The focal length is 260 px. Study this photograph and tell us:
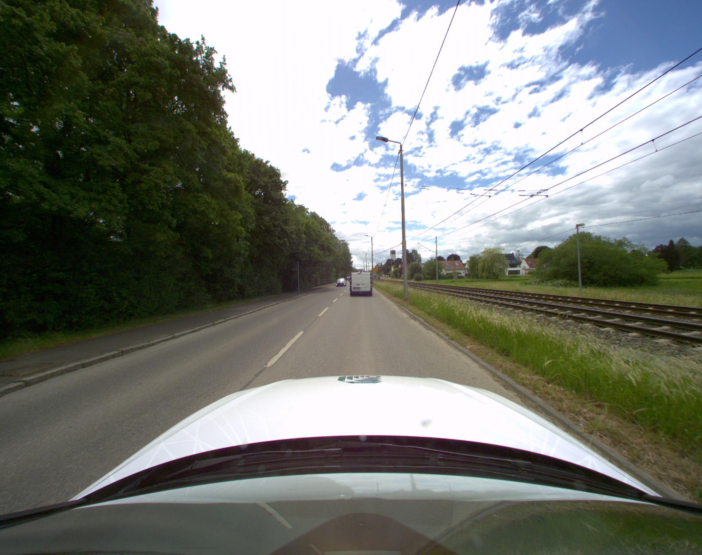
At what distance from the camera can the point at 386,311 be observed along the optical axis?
1189cm

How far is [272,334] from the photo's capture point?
7323 mm

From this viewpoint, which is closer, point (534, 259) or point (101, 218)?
point (101, 218)

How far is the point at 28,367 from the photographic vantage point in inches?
191

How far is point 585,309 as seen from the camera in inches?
387

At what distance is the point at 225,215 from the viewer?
37.9ft

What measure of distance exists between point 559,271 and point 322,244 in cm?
3717

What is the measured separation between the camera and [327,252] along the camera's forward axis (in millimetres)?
33486

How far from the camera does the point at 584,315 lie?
9547 mm

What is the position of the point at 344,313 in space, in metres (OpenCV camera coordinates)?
(-0.47, 1.59, 11.33)

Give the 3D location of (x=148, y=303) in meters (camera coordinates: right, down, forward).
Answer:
(-9.41, 1.22, 11.94)

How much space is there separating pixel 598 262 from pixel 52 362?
5452cm

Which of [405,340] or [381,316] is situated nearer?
[405,340]

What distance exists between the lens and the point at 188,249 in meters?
12.7

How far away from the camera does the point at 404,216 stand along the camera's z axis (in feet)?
47.2

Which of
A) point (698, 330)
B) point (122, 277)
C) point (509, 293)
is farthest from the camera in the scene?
point (509, 293)

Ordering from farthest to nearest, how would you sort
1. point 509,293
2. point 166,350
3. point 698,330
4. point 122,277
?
1. point 509,293
2. point 122,277
3. point 698,330
4. point 166,350

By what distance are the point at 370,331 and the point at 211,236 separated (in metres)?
11.4

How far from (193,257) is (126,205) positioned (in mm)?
8472

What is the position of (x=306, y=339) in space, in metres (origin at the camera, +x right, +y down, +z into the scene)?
(-1.25, 1.58, 6.58)

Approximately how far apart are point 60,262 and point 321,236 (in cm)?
2604

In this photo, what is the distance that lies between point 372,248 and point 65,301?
39630 mm

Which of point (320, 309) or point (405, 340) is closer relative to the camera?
point (405, 340)
